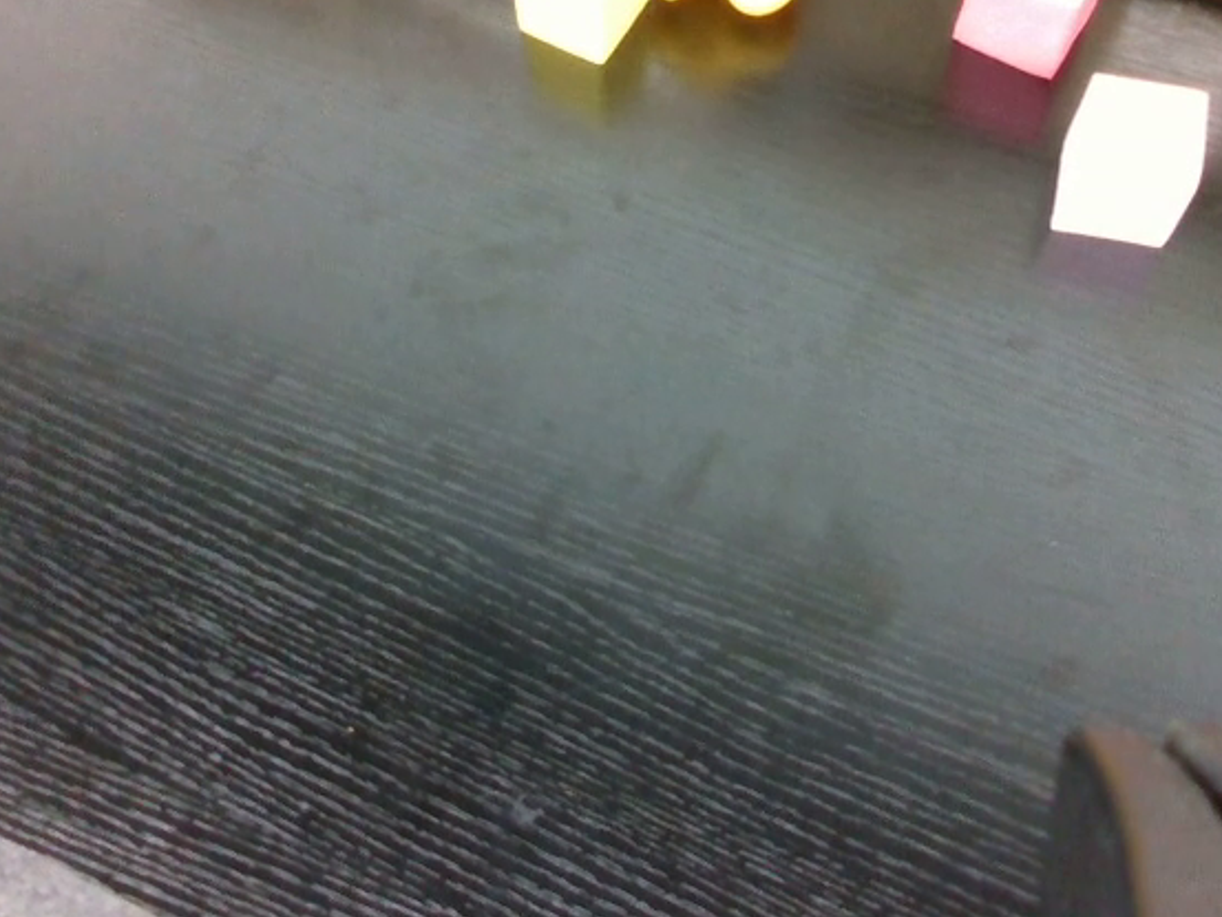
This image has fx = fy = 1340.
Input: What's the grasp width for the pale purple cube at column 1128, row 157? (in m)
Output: 0.044m.
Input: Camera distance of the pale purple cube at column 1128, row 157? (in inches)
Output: 16.8in.
